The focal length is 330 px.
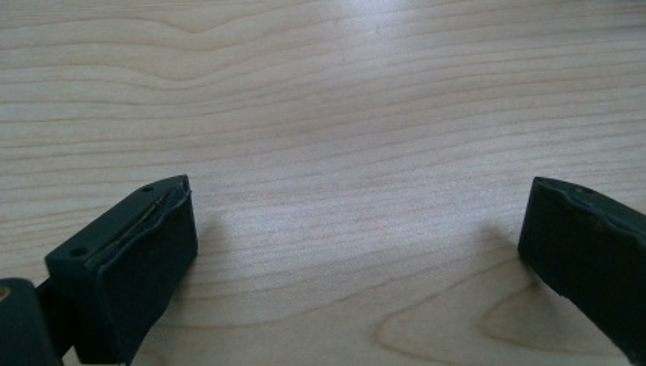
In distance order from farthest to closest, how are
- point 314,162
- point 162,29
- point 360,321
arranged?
1. point 162,29
2. point 314,162
3. point 360,321

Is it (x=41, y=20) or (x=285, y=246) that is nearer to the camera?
(x=285, y=246)

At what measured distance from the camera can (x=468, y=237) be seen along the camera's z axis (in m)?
0.100

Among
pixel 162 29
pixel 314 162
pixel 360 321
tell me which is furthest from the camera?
pixel 162 29

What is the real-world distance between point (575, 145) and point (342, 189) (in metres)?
0.082

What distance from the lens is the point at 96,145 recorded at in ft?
0.375

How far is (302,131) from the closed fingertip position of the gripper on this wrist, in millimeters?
26

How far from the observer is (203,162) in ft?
0.365

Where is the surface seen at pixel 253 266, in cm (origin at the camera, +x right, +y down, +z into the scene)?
(-2.0, 2.4, 9.7)

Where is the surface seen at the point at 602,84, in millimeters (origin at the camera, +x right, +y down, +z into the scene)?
(104, -37, 122)

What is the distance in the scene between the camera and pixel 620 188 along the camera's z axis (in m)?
0.105

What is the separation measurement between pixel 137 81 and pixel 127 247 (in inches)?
3.52

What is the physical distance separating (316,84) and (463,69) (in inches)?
2.24

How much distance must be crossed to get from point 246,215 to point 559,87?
4.82 inches

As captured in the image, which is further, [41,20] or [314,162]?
[41,20]

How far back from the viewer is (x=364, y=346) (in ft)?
0.288

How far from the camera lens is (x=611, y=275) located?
62 mm

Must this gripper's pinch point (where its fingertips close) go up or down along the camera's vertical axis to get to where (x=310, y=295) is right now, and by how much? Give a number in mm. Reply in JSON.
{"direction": "down", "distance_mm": 30}

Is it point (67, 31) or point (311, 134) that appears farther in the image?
point (67, 31)

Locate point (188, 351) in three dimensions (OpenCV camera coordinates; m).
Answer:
(-0.036, 0.045, 0.088)

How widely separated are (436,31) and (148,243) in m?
0.129

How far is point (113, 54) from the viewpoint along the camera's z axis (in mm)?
131

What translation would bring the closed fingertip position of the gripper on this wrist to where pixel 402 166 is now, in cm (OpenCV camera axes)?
(1.7, -0.7, -0.2)

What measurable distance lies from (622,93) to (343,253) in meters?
0.119

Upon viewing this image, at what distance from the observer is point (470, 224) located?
0.333ft

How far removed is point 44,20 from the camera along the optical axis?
0.139 metres

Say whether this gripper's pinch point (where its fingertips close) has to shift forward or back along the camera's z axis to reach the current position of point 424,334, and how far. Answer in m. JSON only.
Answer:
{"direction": "back", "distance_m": 0.023}
